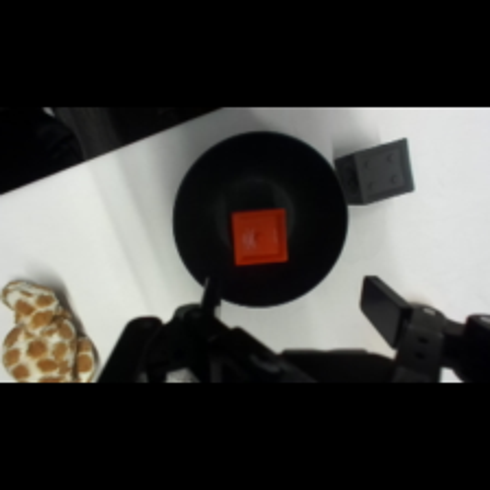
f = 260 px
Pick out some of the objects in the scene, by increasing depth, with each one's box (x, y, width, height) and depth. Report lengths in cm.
1. dark gray cube: [335, 140, 81, 66]; 27.7 cm
2. giraffe print plush toy: [2, 282, 94, 101]; 29.1 cm
3. black bowl: [173, 133, 175, 173]; 31.7 cm

